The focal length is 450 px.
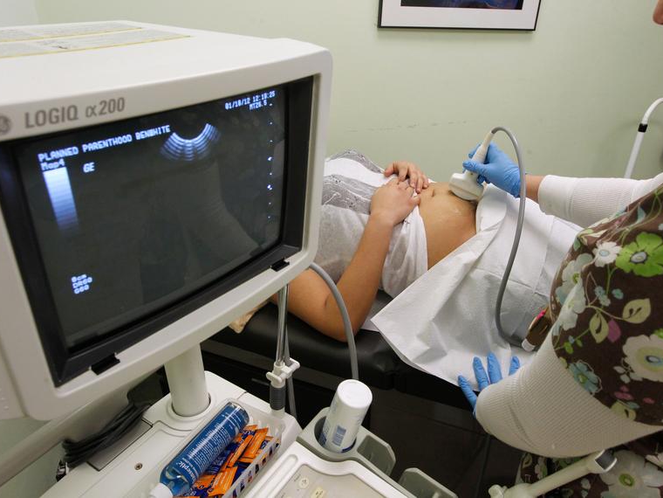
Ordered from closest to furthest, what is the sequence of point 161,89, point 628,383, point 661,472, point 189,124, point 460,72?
point 161,89 < point 189,124 < point 628,383 < point 661,472 < point 460,72

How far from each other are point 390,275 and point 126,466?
803mm

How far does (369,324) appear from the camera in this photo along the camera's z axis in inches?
46.9

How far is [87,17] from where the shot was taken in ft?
5.15

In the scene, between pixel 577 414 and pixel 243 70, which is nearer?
pixel 243 70

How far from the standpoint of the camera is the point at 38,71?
351mm

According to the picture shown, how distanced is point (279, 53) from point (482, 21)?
1483 mm

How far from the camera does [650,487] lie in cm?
62

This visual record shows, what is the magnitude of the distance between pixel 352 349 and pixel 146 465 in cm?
36

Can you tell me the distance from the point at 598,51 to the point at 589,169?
18.9 inches

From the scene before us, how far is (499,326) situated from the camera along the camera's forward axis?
112 cm

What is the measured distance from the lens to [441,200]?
4.48 ft

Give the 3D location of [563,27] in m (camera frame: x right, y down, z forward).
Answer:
(0.88, -0.84, 1.67)

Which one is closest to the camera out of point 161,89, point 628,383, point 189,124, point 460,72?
point 161,89

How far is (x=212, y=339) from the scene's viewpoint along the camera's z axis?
1307 millimetres

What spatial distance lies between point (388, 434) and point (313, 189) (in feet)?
4.01

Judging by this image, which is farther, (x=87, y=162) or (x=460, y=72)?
(x=460, y=72)

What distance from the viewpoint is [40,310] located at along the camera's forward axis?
0.38 meters

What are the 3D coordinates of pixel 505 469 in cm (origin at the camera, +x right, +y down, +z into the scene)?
(56, 70, 142)

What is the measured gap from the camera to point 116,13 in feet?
5.15

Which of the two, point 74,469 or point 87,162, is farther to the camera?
point 74,469

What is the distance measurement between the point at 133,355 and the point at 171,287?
3.1 inches

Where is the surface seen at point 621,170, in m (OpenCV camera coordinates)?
(1.27, -0.34, 1.93)
